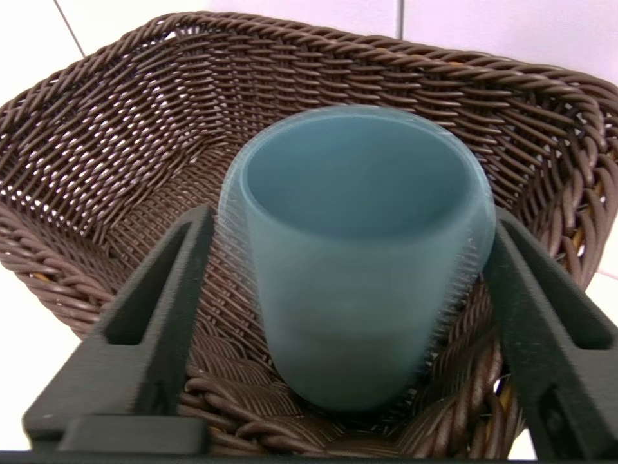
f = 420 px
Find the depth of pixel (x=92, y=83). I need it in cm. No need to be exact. 27 centimeters
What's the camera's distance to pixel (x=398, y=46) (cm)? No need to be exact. 22 centimeters
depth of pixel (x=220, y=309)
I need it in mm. 240 millimeters
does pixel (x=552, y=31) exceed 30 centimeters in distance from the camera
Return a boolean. false
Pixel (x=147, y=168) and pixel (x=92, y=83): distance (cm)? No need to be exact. 7 centimeters
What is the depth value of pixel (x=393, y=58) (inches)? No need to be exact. 9 inches
